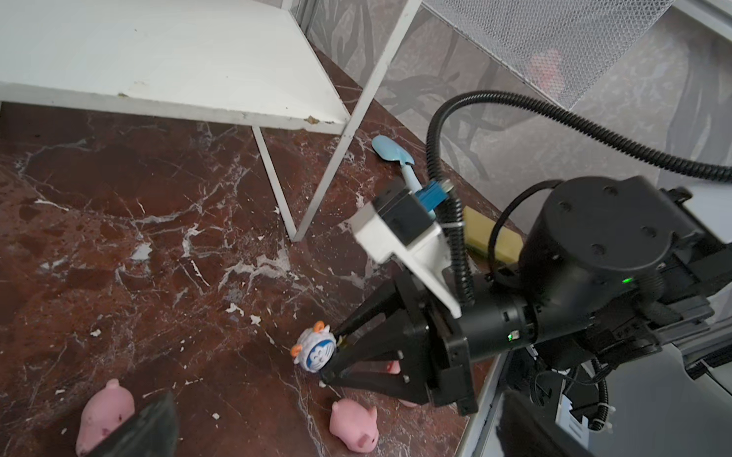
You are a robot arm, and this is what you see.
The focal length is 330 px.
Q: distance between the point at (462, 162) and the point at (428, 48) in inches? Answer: 9.4
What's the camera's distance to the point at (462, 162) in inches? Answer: 30.2
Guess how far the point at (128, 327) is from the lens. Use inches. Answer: 10.3
